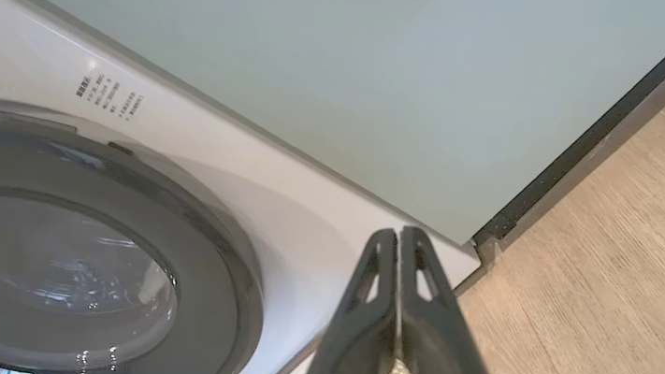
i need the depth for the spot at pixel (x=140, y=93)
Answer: Around 397 millimetres.
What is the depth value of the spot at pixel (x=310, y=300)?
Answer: Close to 576 millimetres.
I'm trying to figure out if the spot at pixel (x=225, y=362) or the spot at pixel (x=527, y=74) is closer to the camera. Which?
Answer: Going with the spot at pixel (x=527, y=74).
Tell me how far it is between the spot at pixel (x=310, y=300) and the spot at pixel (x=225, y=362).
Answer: My estimate is 123 millimetres.
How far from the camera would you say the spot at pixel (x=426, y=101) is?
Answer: I'd estimate 428 millimetres.
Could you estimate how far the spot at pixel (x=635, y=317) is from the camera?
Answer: That's 412 millimetres.
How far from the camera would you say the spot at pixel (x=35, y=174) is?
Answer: Looks like 400 millimetres.
